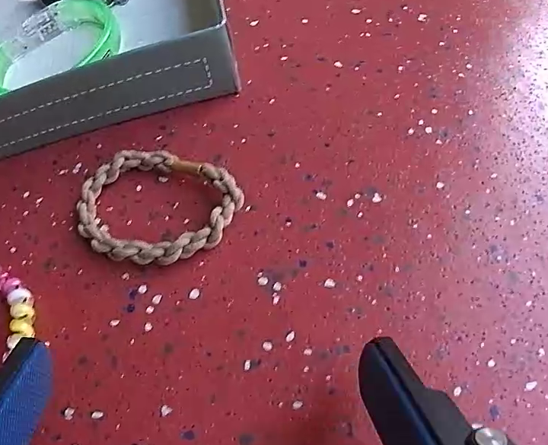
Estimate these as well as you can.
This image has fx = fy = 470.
the spot at (142, 101) depth (inches) = 7.2
the spot at (180, 232) depth (inches) = 6.5
the spot at (485, 185) depth (inches) = 6.4
